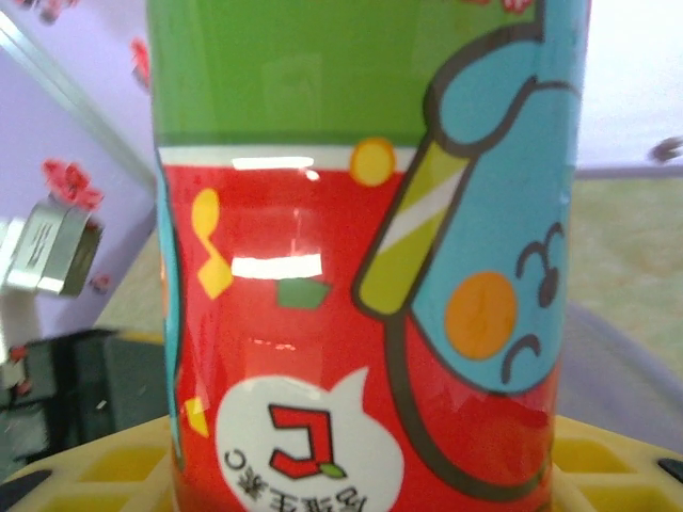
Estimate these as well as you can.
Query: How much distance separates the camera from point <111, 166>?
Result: about 817mm
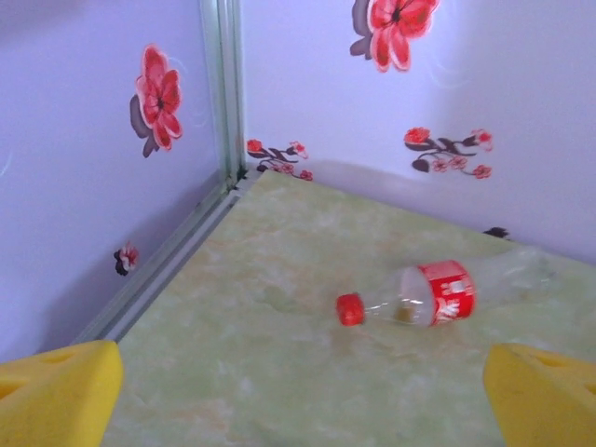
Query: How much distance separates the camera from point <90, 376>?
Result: about 82mm
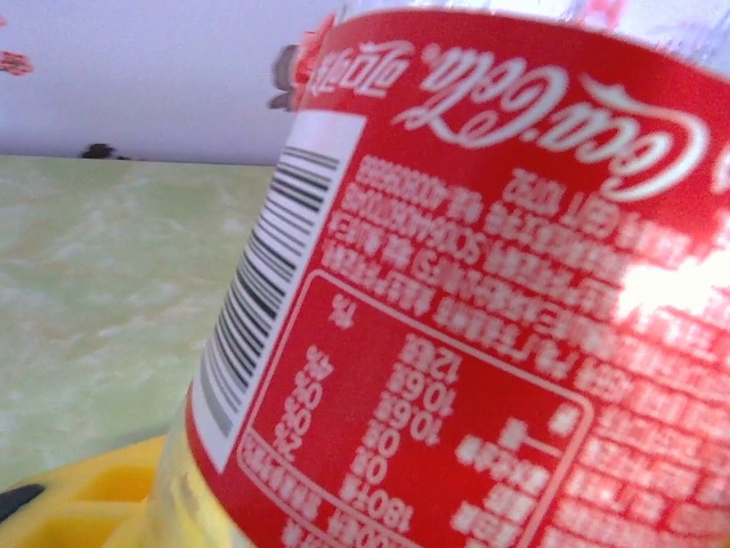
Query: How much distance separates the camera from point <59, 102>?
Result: about 386mm
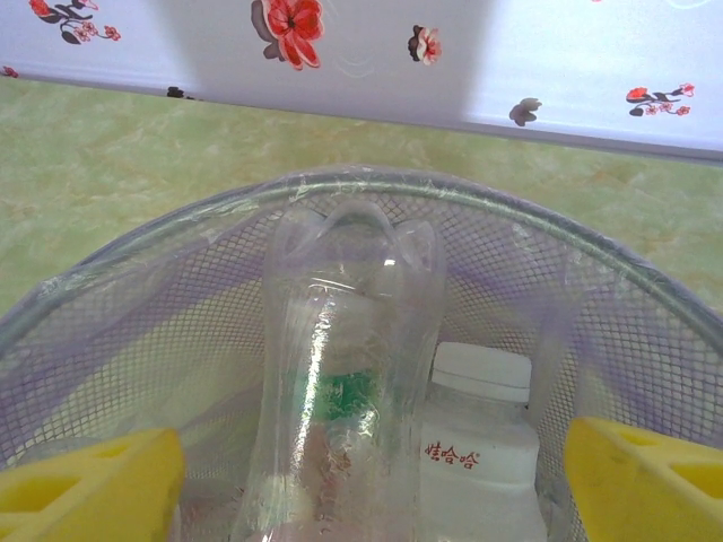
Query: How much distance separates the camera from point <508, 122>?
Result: about 547mm
